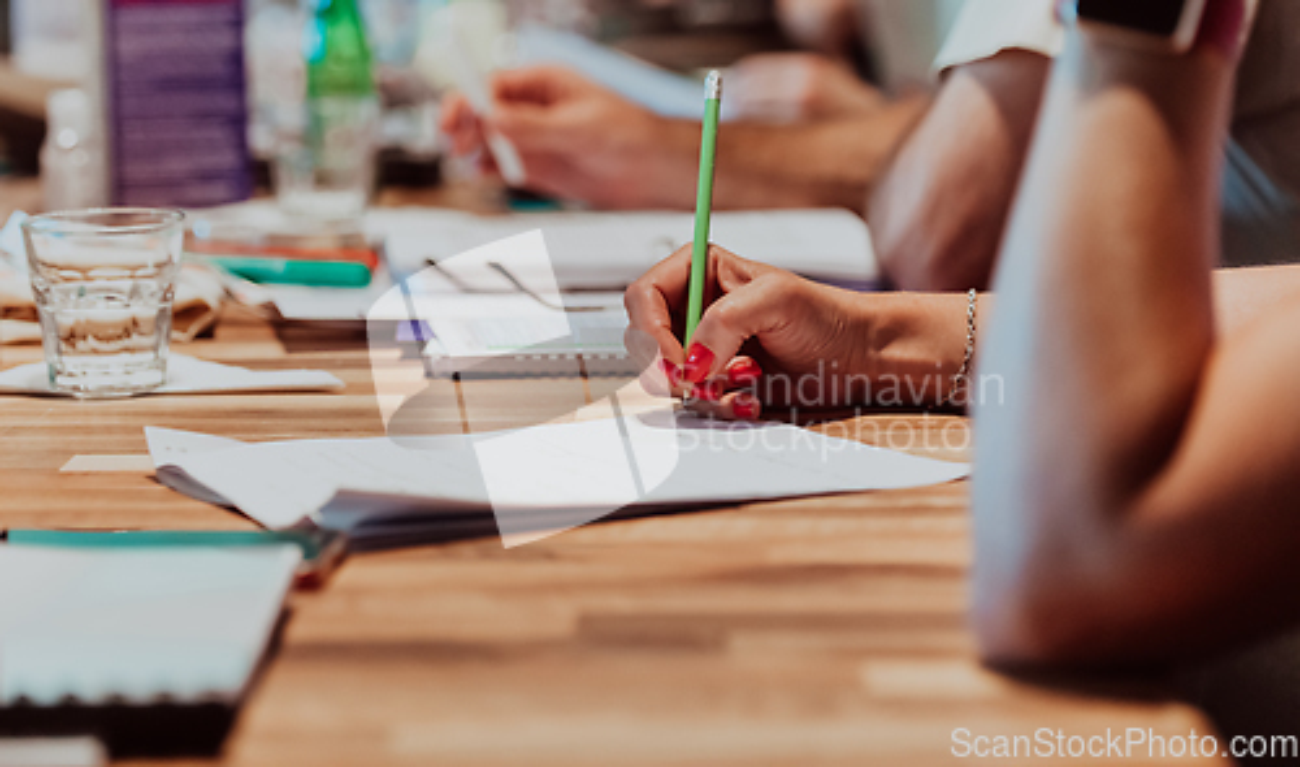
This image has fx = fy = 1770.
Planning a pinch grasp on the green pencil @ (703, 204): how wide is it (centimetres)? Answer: About 0.8 centimetres.
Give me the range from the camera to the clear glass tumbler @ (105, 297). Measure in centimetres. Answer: About 97.4 centimetres.
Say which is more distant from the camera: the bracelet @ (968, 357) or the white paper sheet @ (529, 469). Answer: The bracelet.
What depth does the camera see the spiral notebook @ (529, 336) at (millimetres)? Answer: About 1035 millimetres.
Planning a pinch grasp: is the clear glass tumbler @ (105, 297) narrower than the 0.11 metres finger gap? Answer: Yes.
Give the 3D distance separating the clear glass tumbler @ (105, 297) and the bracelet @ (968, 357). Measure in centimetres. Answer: About 47.3 centimetres.
